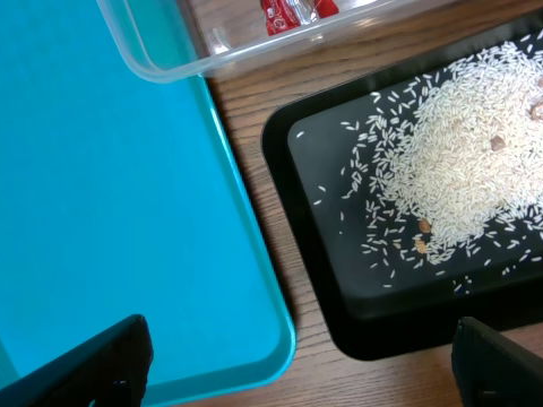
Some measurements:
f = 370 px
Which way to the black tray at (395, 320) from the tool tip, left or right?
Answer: Right, that's it.
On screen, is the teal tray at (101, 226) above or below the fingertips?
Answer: The teal tray at (101, 226) appears above the fingertips in the picture.
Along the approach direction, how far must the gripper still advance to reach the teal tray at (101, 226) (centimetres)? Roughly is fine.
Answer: Around 20 cm forward.
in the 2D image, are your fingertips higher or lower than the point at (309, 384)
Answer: The fingertips are higher in the 2D image.
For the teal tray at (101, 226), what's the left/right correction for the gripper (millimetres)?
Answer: 169 mm to the left, approximately.
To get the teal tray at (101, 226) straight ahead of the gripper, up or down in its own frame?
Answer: For pointing at the teal tray at (101, 226), the required vertical shift in the gripper's frame is down.
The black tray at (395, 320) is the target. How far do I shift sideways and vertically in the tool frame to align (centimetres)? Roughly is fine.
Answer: Shift 7 cm to the right and 13 cm down.
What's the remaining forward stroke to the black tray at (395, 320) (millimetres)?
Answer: 153 mm along the approach axis.
